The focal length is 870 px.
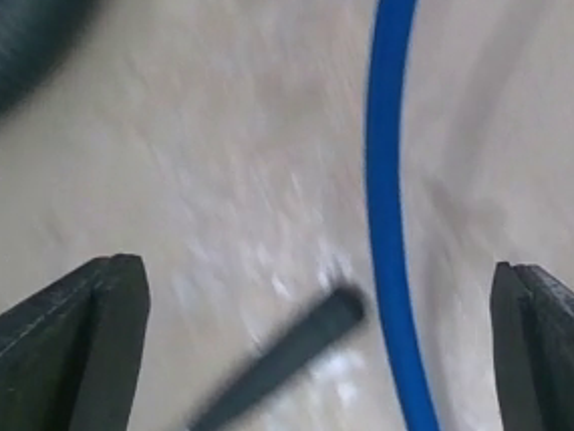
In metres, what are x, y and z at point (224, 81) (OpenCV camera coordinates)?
(-0.024, -0.053, 0.343)

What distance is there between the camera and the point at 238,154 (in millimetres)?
343

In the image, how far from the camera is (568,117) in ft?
1.01

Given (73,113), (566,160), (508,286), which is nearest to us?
(508,286)

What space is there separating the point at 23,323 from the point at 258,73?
238 mm

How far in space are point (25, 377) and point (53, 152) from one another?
0.28 meters

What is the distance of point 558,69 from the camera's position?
30.8cm

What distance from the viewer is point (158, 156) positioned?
35.2 centimetres

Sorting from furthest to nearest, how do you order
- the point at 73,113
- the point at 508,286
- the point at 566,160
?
the point at 73,113
the point at 566,160
the point at 508,286

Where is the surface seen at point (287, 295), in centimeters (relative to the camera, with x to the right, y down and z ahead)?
(0.1, 3.0, 34.1)

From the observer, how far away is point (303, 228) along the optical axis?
0.34 m

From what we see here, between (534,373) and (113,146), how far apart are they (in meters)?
0.27

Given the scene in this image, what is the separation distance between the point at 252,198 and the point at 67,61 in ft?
0.32

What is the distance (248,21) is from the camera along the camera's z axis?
1.113 feet

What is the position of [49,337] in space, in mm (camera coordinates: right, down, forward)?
(-28, 14, 107)

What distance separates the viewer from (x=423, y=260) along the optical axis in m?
0.33

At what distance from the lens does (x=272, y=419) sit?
0.34 meters

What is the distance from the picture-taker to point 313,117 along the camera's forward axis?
0.33m

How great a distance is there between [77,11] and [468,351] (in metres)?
0.20

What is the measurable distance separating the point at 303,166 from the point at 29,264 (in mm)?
123

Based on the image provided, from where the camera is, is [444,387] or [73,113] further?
[73,113]
